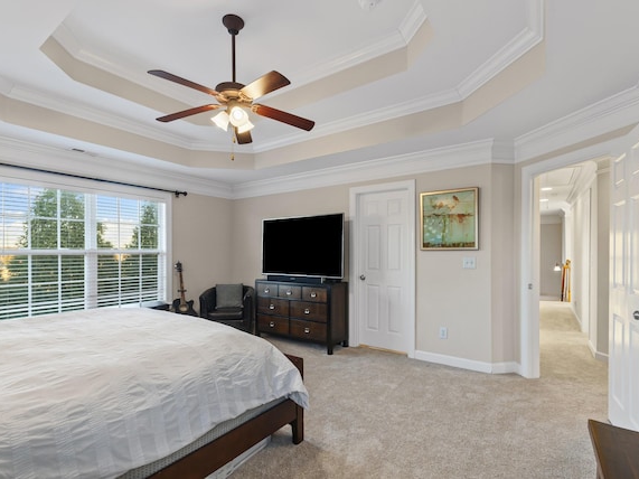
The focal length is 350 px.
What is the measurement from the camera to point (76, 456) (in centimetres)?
124

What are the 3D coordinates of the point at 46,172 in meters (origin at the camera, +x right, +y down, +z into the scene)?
(-2.83, -0.69, 3.58)

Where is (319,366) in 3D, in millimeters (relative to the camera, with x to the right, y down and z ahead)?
(-1, 1364, 3743)

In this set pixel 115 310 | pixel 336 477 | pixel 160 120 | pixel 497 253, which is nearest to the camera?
pixel 336 477

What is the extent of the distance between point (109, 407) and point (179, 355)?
469 millimetres

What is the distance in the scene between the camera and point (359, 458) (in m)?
2.11

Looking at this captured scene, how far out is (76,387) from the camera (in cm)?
142

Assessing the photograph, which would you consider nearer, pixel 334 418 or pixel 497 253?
pixel 334 418

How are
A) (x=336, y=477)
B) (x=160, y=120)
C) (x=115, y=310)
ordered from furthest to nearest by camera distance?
(x=115, y=310)
(x=160, y=120)
(x=336, y=477)

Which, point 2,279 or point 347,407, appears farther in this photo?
point 2,279

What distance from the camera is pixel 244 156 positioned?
4.63m

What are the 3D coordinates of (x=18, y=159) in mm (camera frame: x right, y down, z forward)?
(-2967, -789, 3400)

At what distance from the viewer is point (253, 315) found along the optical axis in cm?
497

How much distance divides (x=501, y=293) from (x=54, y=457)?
12.0 ft

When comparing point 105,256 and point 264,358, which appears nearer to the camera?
point 264,358

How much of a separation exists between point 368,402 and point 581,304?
15.6ft

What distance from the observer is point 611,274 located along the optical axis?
2524mm

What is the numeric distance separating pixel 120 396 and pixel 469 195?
11.4 feet

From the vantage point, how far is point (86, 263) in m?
3.93

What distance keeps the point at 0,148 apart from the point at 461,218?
181 inches

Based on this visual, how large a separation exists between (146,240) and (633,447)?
15.7ft

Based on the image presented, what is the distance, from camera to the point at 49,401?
4.32 ft

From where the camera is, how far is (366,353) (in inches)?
166
